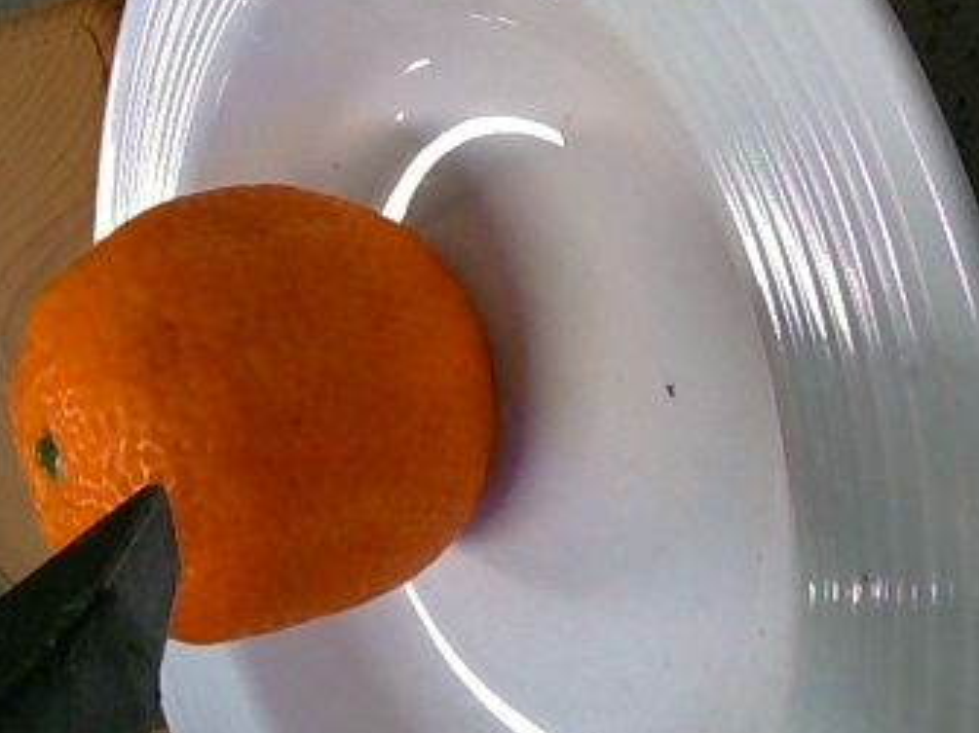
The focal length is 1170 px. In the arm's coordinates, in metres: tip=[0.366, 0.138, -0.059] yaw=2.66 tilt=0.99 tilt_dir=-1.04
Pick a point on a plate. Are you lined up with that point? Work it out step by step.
Plate: pixel (770, 214)
Where the gripper would land if lowered straight down: (802, 478)
Gap right in the image ≈ -0.003 m
Gap up in the image ≈ 0.025 m
Image right, in the arm's axes = (cos(yaw), sin(yaw)) = (cos(2.66), sin(2.66)) = (-0.886, 0.463)
Image up, in the arm's axes = (-sin(yaw), cos(yaw)) = (-0.463, -0.886)
Move = gap right × image right + gap up × image up = -0.003 × (-0.886, 0.463) + 0.025 × (-0.463, -0.886) = (-0.009, -0.024) m
Goal = tip + move = (0.366, 0.138) + (-0.009, -0.024) = (0.357, 0.114) m
Length of the move = √((-0.009)² + (-0.024)²) = 0.026 m
Lined up (within 0.02 m)? 0.026 ≥ 0.02, so no
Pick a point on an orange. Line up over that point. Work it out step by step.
Orange: pixel (258, 421)
Where the gripper would land if lowered straight down: (802, 478)
Gap right in the image ≈ -0.073 m
Gap up in the image ≈ -0.005 m (as if seen from straight overhead; perspective puts the point's pixel above the landing spot)
Image right, in the arm's axes = (cos(yaw), sin(yaw)) = (cos(2.66), sin(2.66)) = (-0.886, 0.463)
Image up, in the arm's axes = (-sin(yaw), cos(yaw)) = (-0.463, -0.886)
Move = gap right × image right + gap up × image up = -0.073 × (-0.886, 0.463) + (-0.005) × (-0.463, -0.886) = (0.067, -0.029) m
Goal = tip + move = (0.366, 0.138) + (0.067, -0.029) = (0.433, 0.109) m
Length of the move = √(0.067² + (-0.029)²) = 0.073 m
Lined up to begin with (within 0.02 m)? 0.073 ≥ 0.02, so no
